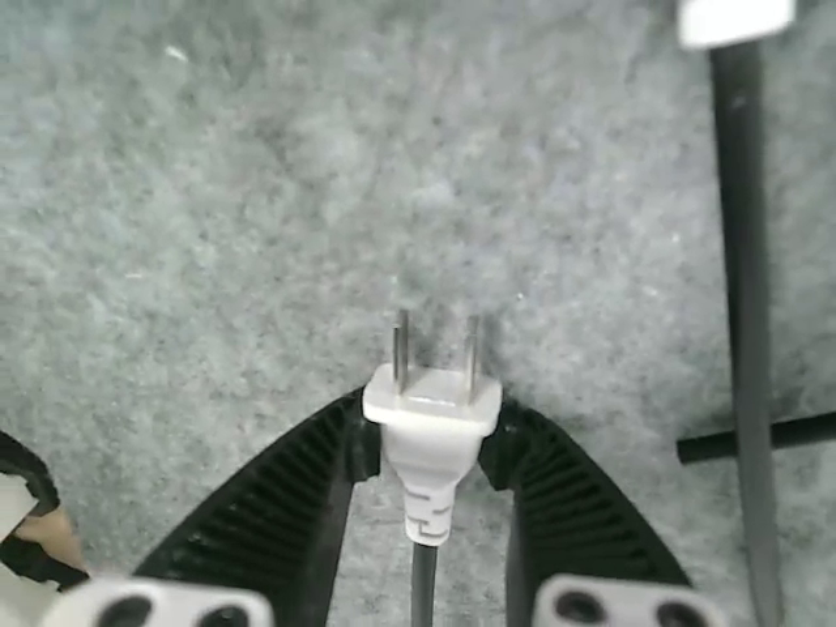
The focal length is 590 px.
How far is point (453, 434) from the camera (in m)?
0.106
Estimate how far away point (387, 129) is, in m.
0.091
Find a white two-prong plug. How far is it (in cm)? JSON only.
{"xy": [436, 414], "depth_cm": 10.5}
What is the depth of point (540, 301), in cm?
10.2
